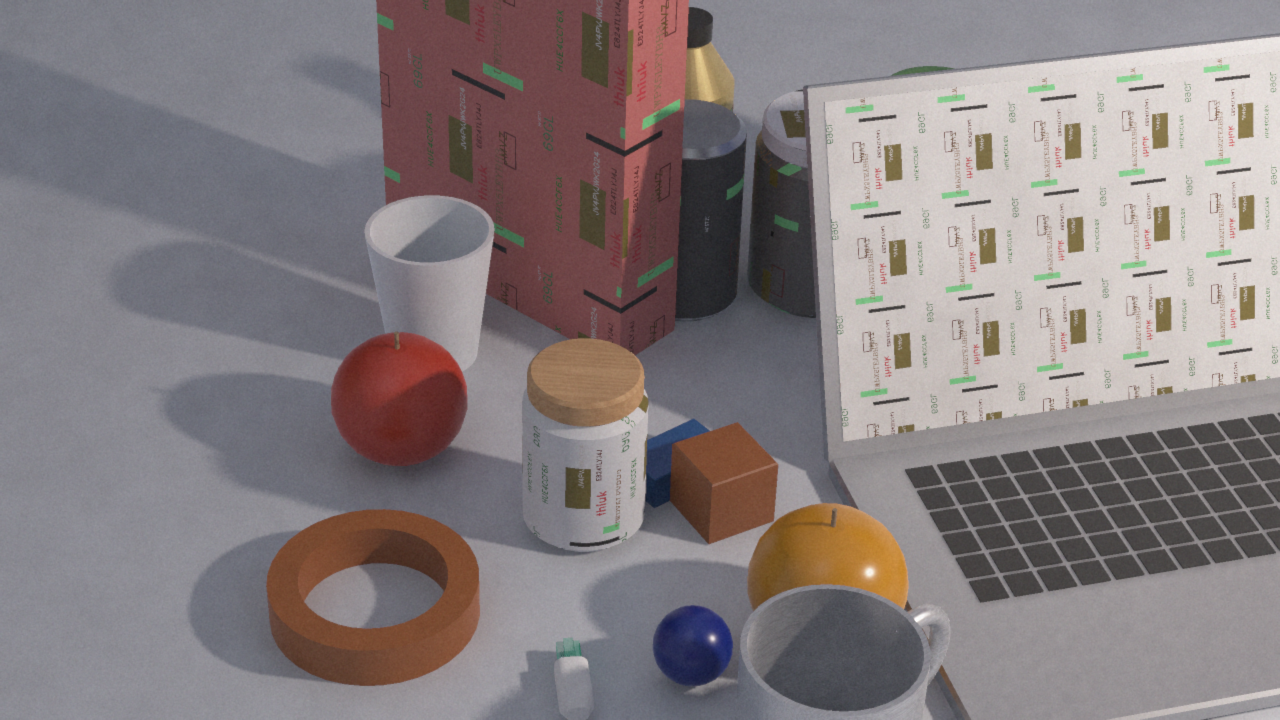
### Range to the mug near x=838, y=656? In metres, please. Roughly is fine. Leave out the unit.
1.08

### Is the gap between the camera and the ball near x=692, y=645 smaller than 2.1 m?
yes

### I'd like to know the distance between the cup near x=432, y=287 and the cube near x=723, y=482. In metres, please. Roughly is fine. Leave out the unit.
0.21

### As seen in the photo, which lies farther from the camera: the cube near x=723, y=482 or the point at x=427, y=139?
point at x=427, y=139

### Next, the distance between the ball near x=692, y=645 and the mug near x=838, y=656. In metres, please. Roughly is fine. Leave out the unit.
0.07

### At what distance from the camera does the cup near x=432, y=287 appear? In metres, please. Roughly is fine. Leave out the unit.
1.27

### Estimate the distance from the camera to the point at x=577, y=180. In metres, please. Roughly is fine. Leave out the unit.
1.28

